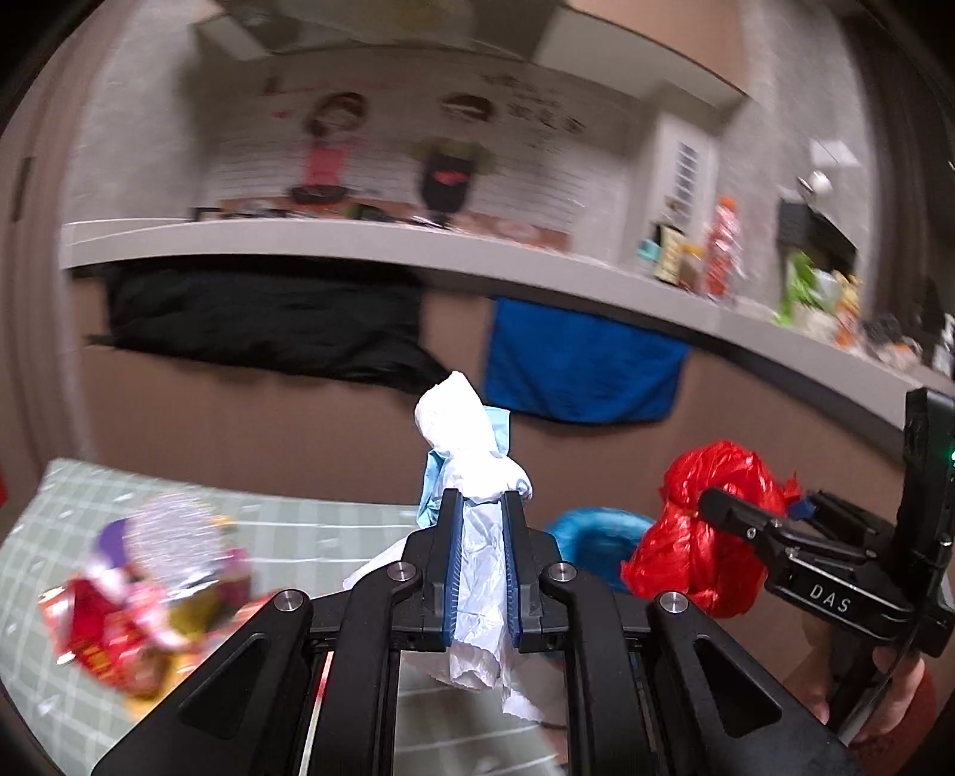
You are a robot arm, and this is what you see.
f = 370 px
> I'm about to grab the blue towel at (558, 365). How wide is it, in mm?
It's about 173 millimetres across.
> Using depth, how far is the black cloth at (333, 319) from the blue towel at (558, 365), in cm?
The distance is about 34.1 centimetres.
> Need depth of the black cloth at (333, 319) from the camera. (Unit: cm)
Roughly 49.7 centimetres.
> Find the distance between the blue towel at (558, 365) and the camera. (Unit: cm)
Depth: 54.1 centimetres.
